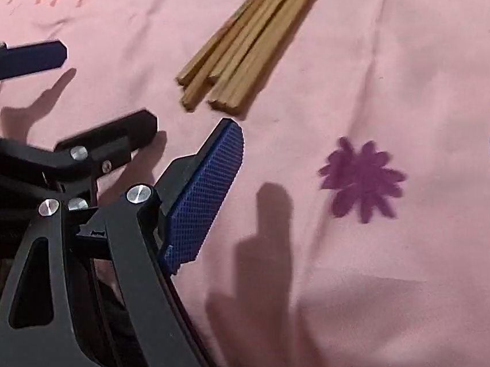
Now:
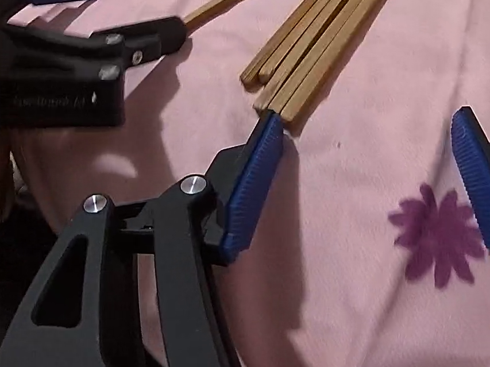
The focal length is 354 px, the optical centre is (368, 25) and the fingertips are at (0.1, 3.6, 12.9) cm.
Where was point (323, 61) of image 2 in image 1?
[258, 61]
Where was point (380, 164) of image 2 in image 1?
[309, 131]
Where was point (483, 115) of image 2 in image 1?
[396, 86]
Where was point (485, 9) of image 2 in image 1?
[397, 3]
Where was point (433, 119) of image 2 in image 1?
[351, 91]
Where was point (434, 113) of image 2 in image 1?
[352, 86]
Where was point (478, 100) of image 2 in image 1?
[391, 73]
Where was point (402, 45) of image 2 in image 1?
[325, 41]
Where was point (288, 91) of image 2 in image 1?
[232, 86]
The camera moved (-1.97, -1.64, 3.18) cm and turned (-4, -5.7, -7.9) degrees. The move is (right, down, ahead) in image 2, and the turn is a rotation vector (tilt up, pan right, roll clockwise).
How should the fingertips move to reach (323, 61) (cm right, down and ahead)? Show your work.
In image 1: (258, 61)
Lens distortion: small
Corrected for the turn = (258, 61) rotated by (4, 5.7, 7.9) degrees = (294, 23)
Shift in y = 23 - 61 = -38 px
Pixels from centre = 23 - 25 = -2 px
Depth = (focal length × move down - pixels from centre × move ahead) / shift = (354 × (-1.64) - (-2) × 3.18) / (-38) = (-580.56 - (-6.36)) / (-38) = -574.2 / (-38) = 15.1 cm
Right of the camera = (x - centre x) × depth / focal length = (323 - 368) × 15.1 / 354 = -1.9 cm
Down from the camera = (y - centre y) × depth / focal length = (61 - 25) × 15.1 / 354 = 1.5 cm
Offset = (right, down, depth) - fingertips = (-1.9, 1.5, 15.1) - (0.1, 3.6, 12.9) = (-2.0, -2.1, 2.2) cm
Between the fingers? no
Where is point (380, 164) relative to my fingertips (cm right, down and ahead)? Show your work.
In image 1: (309, 131)
Lens distortion: small
Corrected for the turn = (309, 131) rotated by (4, 5.7, 7.9) degrees = (333, 97)
Shift in y = 97 - 164 = -67 px
Pixels from centre = 97 - 25 = 72 px
Depth = (focal length × move down - pixels from centre × move ahead) / shift = (354 × (-1.64) - 72 × 3.18) / (-67) = (-580.56 - 228.96) / (-67) = -809.52 / (-67) = 12.1 cm
Right of the camera ≈ 0.4 cm
Down from the camera ≈ 5.0 cm
Offset = (right, down, depth) - fingertips = (0.4, 5.0, 12.1) - (0.1, 3.6, 12.9) = (0.3, 1.4, -0.8) cm
Between the fingers? maybe
